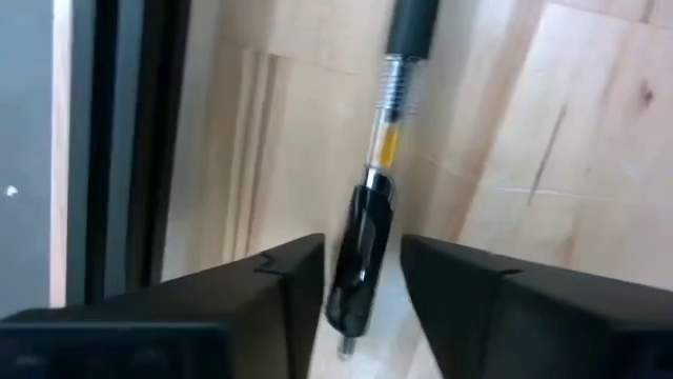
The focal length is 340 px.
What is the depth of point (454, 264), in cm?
7.4
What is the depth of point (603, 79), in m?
0.09
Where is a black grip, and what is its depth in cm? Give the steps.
Pixel: (370, 212)
Edges: (338, 257), (379, 267)
Apparent size = sqrt((379 - 338)**2 + (267 - 257)**2) = 42 px
True size ~ 1.2 cm
Depth = focal length * true size / apparent size = 340 * 1.2 / 42 = 9.7 cm
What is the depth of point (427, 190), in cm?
10.0
